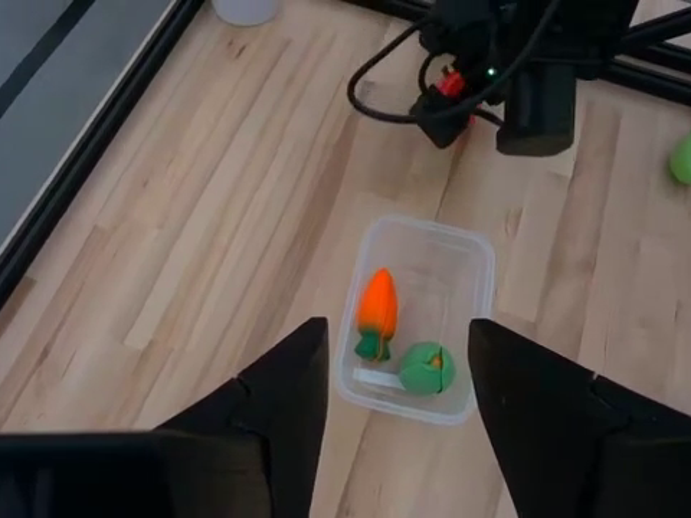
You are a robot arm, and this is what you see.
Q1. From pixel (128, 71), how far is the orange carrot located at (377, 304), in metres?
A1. About 0.422 m

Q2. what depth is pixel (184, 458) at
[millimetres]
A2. About 38 mm

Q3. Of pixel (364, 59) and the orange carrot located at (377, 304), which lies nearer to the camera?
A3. The orange carrot located at (377, 304)

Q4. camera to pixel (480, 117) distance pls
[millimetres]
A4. About 578 mm

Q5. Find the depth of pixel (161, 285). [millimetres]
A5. About 493 mm

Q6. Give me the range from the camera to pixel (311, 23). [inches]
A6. About 24.7 in

